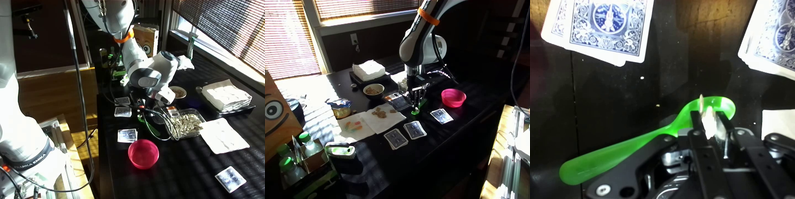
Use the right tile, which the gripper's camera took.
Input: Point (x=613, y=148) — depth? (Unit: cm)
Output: Measured from the camera, point (x=613, y=148) is 17 centimeters away.
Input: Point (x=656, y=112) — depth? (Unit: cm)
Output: Measured from the camera, point (x=656, y=112) is 18 centimeters away.
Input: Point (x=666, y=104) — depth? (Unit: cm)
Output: Measured from the camera, point (x=666, y=104) is 18 centimeters away.
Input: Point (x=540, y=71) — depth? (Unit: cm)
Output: Measured from the camera, point (x=540, y=71) is 17 centimeters away.
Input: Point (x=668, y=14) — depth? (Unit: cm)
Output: Measured from the camera, point (x=668, y=14) is 17 centimeters away.
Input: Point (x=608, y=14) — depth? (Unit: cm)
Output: Measured from the camera, point (x=608, y=14) is 16 centimeters away.
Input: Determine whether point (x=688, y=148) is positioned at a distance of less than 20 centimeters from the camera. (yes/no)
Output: yes
